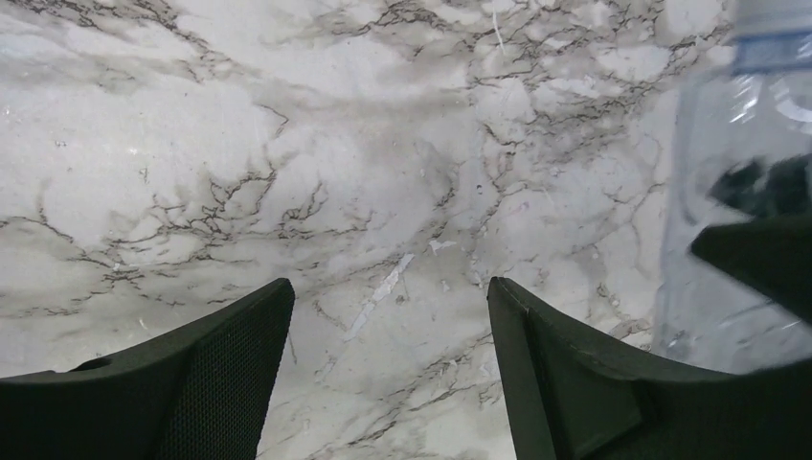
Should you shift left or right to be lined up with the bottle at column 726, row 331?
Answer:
right
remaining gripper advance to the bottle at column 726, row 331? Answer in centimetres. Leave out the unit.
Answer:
9.4
